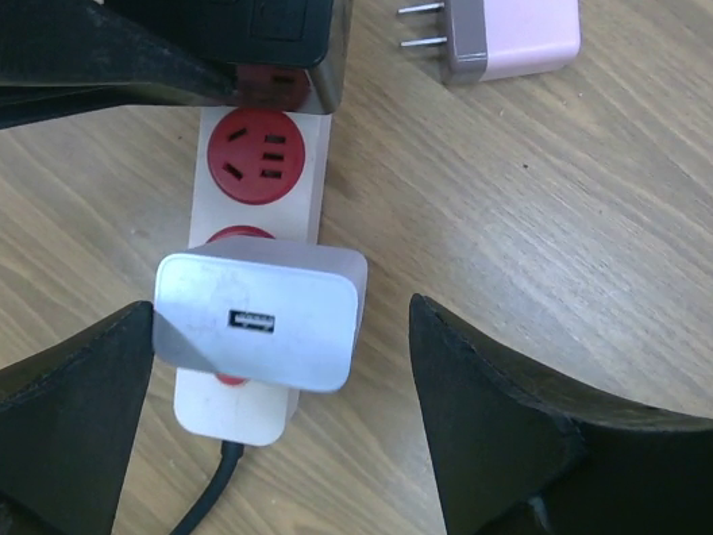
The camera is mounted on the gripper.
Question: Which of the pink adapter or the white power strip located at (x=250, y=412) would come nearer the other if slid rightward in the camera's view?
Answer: the white power strip

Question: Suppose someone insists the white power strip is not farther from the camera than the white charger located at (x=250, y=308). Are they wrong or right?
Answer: wrong

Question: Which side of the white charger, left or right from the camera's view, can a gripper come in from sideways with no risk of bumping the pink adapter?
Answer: left

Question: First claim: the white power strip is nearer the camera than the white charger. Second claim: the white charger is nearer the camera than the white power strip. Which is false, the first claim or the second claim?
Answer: the first claim

